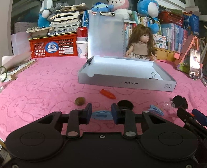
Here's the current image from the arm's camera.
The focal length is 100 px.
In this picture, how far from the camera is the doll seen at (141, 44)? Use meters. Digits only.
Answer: 0.520
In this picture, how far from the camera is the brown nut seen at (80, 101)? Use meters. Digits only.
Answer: 0.198
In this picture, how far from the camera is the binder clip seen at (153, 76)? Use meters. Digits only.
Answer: 0.353
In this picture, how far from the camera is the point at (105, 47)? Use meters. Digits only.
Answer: 0.543
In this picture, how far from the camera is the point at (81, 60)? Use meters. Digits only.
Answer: 0.493
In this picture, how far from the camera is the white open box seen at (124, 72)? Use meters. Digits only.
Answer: 0.364
